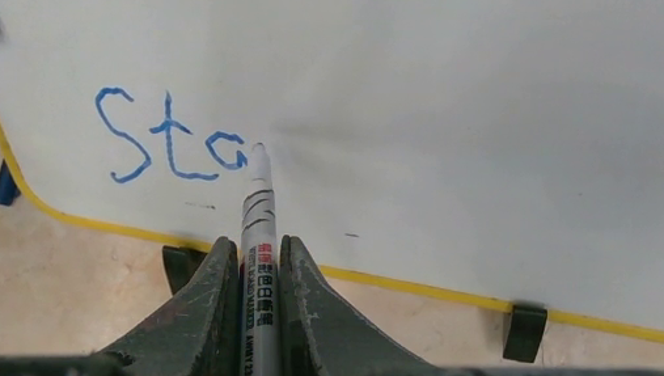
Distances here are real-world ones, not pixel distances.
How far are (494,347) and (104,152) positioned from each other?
0.665 ft

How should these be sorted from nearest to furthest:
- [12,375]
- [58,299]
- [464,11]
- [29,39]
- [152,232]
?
[12,375] < [464,11] < [29,39] < [152,232] < [58,299]

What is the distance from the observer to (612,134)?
0.614 feet

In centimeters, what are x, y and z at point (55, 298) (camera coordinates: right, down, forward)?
(-15.3, 6.1, 30.1)

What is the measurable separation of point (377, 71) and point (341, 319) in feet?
0.395

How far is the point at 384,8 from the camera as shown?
179 mm

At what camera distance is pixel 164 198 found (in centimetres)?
26.2

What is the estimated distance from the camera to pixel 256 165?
0.200m

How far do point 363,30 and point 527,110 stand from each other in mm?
59

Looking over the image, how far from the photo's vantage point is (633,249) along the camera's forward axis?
0.700 feet

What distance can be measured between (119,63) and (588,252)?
0.635ft

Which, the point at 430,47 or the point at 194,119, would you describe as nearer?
the point at 430,47

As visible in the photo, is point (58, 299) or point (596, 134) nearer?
point (596, 134)

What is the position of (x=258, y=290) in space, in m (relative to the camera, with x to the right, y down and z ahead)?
(-0.014, 0.019, 0.108)

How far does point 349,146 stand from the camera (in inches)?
8.54

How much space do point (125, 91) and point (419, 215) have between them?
0.427 ft

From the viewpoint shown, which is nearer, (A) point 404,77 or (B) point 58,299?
(A) point 404,77

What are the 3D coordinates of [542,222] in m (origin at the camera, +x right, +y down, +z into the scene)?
(0.077, 0.012, 0.216)

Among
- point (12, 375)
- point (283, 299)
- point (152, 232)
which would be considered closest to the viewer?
point (12, 375)

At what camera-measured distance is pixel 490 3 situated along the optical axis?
0.170 metres

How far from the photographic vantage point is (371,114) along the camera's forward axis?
0.205m

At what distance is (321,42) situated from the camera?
192mm
